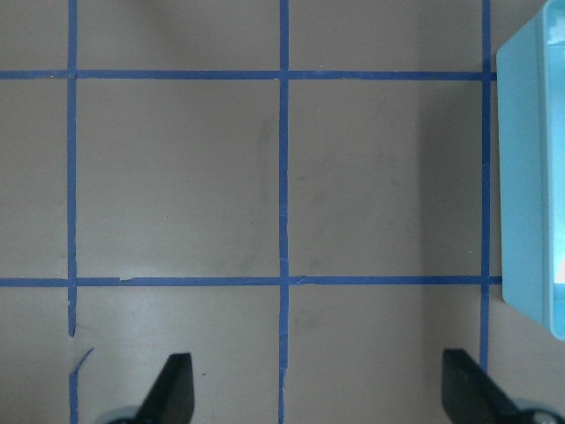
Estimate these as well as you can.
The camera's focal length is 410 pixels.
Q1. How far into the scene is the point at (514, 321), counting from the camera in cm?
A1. 49.1

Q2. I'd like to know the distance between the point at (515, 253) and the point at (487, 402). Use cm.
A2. 40.0

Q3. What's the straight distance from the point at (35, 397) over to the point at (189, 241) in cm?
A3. 26.0

